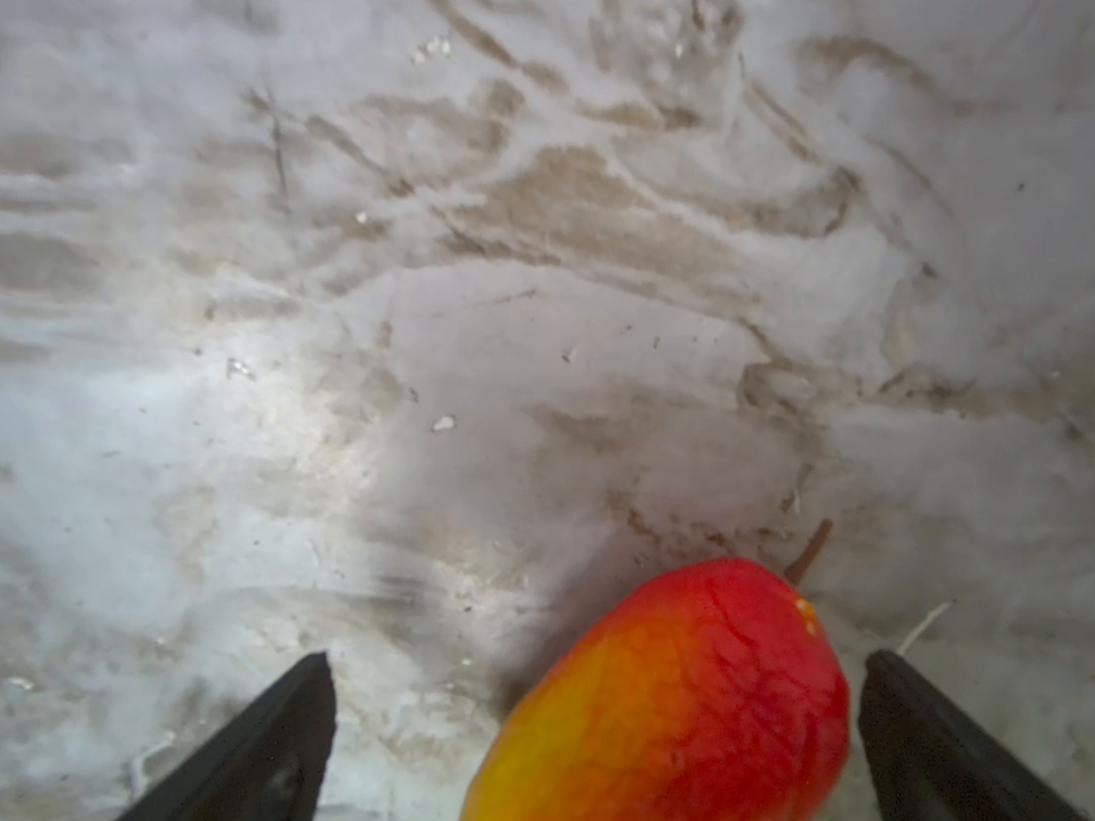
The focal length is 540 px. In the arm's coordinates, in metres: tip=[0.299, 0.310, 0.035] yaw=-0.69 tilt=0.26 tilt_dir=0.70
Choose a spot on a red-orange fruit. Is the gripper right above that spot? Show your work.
Red-orange fruit: pixel (674, 729)
Going straight down, the gripper lands at: (595, 681)
Gap right in the picture ≈ 0.011 m
Gap up in the picture ≈ 0.003 m
Picture right, in the arm's axes = (cos(yaw), sin(yaw)) = (cos(-0.69), sin(-0.69)) = (0.771, -0.637)
Picture up, in the arm's axes = (-sin(yaw), cos(yaw)) = (0.637, 0.771)
Move = gap right × picture right + gap up × picture up = 0.011 × (0.771, -0.637) + 0.003 × (0.637, 0.771) = (0.010, -0.005) m
New position = tip + move = (0.299, 0.310) + (0.010, -0.005) = (0.309, 0.305) m
Distance to move = √(0.010² + (-0.005)²) = 0.011 m
Lined up (within 0.02 m)? 0.011 < 0.02, so yes
